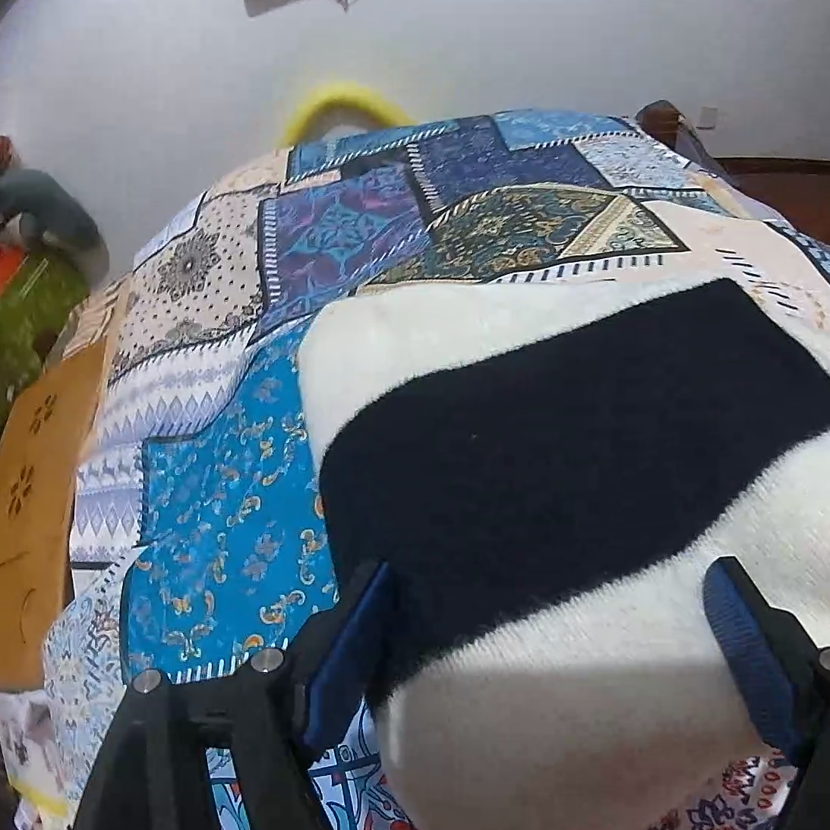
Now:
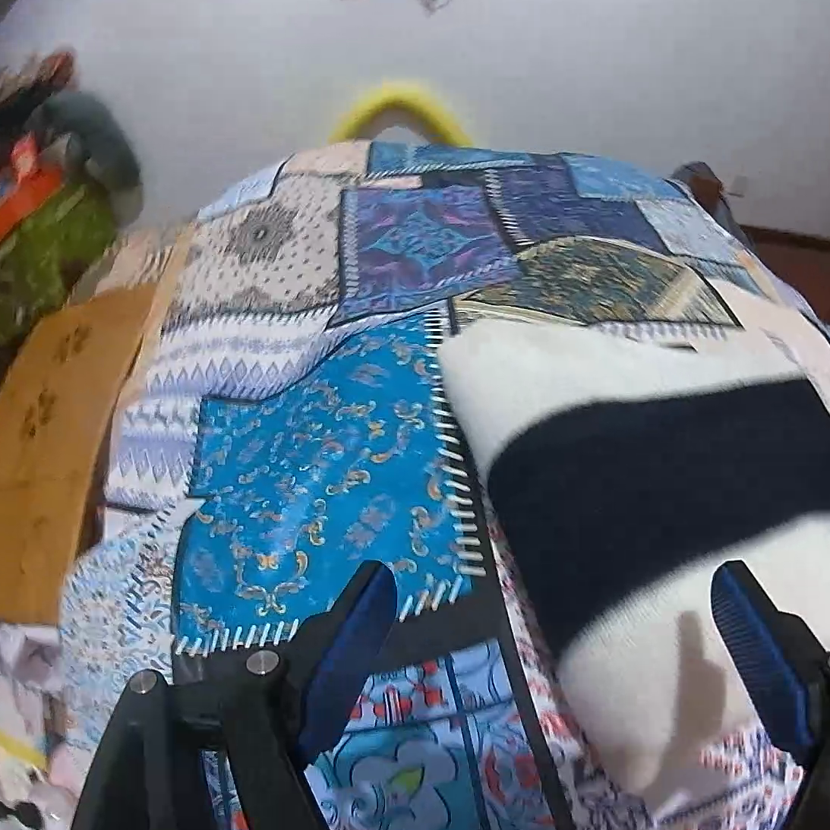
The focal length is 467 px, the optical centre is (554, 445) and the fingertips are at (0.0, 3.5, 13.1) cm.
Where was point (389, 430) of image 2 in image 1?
[277, 447]
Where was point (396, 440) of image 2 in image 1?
[283, 457]
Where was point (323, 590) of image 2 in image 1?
[227, 630]
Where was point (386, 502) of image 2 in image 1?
[277, 528]
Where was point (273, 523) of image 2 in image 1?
[183, 565]
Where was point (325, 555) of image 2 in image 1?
[227, 593]
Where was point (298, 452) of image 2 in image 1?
[212, 485]
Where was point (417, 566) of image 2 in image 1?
[305, 598]
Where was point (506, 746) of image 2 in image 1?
[382, 808]
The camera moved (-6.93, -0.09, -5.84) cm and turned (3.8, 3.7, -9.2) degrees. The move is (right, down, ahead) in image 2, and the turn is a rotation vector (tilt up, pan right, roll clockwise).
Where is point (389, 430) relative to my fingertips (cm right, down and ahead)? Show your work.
In image 1: (277, 447)
Lens distortion: too large to triangulate
Depth by eye ≈ 28.8 cm
Right of the camera ≈ -10.6 cm
Down from the camera ≈ -1.0 cm
Offset = (right, down, depth) − fingertips = (-10.6, -1.0, 28.8) − (0.0, 3.5, 13.1) = (-10.6, -4.5, 15.7) cm
Between the fingers? no
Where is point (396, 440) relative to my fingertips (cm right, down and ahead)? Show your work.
In image 1: (283, 457)
Lens distortion: too large to triangulate
Depth by eye ≈ 28.2 cm
Right of the camera ≈ -9.9 cm
Down from the camera ≈ -0.3 cm
Offset = (right, down, depth) − fingertips = (-9.9, -0.3, 28.2) − (0.0, 3.5, 13.1) = (-9.9, -3.8, 15.1) cm
Between the fingers? no
